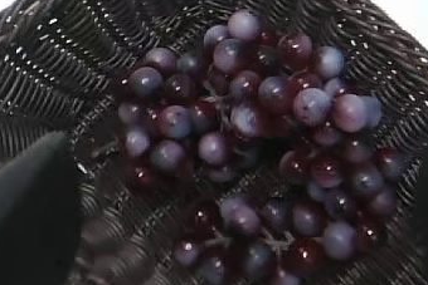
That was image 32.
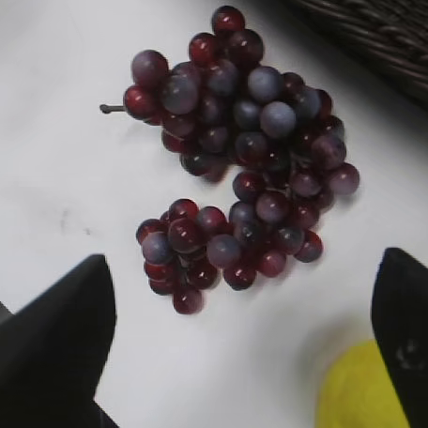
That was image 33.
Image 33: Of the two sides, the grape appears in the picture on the left.
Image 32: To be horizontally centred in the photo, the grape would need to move left.
